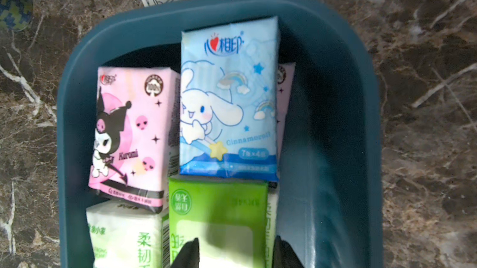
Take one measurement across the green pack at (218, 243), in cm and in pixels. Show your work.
Real size ≈ 5.0 cm
Endpoints: (170, 243), (265, 244)
Size in pixels = sqrt((265 - 170)^2 + (244 - 243)^2) = 95 px
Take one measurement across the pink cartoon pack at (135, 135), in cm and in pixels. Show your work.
Real size ≈ 6.9 cm
Endpoints: (130, 200), (141, 68)
Size in pixels = sqrt((141 - 130)^2 + (200 - 68)^2) = 132 px
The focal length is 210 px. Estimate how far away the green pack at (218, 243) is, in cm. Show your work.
Distance from the camera = focal length * real size / size in pixels = 210 * 5.0 / 95 = 11.1 cm
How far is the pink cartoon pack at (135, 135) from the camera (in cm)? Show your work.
Distance from the camera = focal length * real size / size in pixels = 210 * 6.9 / 132 = 11.0 cm
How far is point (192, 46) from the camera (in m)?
0.114
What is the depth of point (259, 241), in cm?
10.3
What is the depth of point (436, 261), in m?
0.140
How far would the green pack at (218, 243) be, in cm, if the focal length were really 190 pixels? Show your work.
Distance from the camera = focal length * real size / size in pixels = 190 * 5.0 / 95 = 10.0 cm
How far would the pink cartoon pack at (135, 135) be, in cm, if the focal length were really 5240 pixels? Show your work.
Distance from the camera = focal length * real size / size in pixels = 5240 * 6.9 / 132 = 273.9 cm
